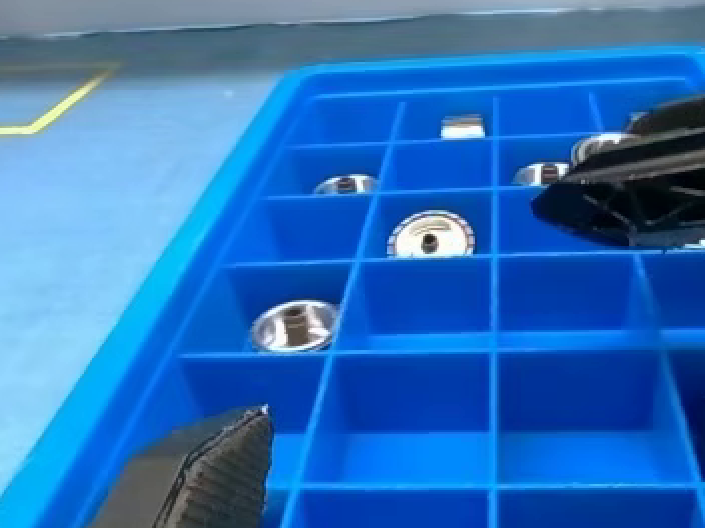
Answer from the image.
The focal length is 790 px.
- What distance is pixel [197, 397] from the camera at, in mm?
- About 282 millimeters
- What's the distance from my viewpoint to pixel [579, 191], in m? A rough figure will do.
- About 0.23 meters
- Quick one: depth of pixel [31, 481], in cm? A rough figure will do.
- About 21 centimeters
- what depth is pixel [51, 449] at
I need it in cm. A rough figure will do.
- About 22 centimeters
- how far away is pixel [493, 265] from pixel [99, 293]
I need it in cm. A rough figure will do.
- About 23 centimeters
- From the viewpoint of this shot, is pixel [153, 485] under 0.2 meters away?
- Yes
